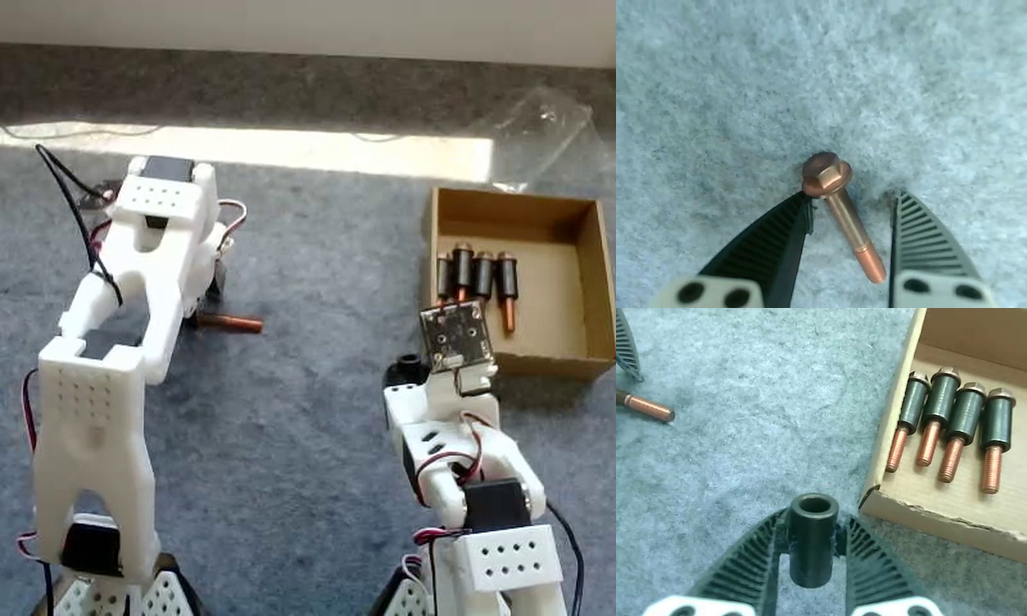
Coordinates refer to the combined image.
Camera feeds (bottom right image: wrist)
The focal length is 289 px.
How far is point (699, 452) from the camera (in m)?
0.189
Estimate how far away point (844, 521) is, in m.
0.118
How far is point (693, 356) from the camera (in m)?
0.219
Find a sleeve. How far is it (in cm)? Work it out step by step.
Position in the image: (811, 538)
Opposite edges: (804, 587), (815, 494)
Size in pixels = sqrt((815 - 804)^2 + (587 - 494)^2) = 94 px
Physical size: about 3.9 cm
Distance from the camera = focal length * physical size / size in pixels = 289 * 3.9 / 94 = 12.0 cm
